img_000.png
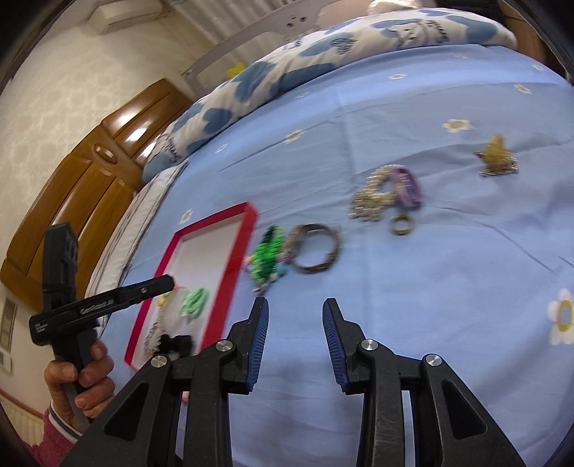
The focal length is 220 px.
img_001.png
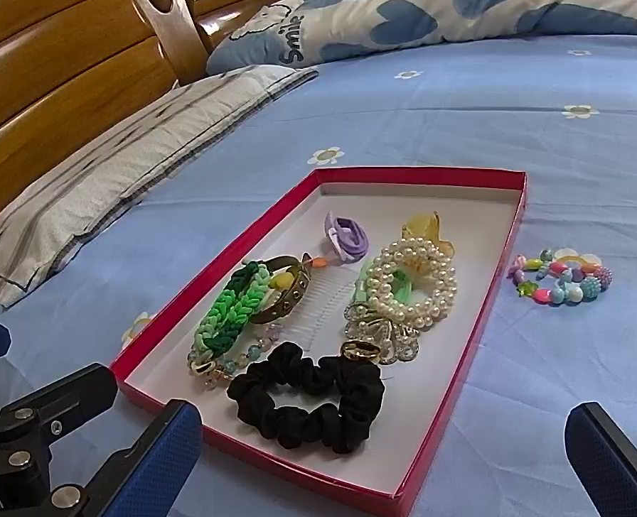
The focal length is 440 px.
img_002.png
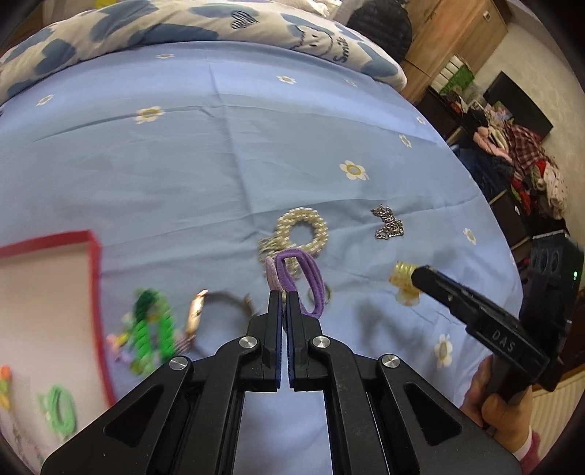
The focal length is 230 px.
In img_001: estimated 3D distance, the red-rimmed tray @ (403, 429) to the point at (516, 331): 90 mm
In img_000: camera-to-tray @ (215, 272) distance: 311 mm
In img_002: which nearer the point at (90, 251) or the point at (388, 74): the point at (90, 251)
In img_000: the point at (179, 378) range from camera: 63 mm
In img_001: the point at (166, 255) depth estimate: 447 mm
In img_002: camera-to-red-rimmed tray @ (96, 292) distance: 134 mm
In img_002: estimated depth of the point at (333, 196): 287 mm
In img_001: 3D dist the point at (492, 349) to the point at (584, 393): 60 mm
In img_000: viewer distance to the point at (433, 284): 153 mm
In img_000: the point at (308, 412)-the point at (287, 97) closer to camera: the point at (308, 412)
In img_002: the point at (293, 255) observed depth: 143 mm
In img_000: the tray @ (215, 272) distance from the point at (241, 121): 711 mm
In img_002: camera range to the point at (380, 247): 274 mm
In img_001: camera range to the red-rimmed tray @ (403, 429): 203 mm
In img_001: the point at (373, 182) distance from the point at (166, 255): 228 mm
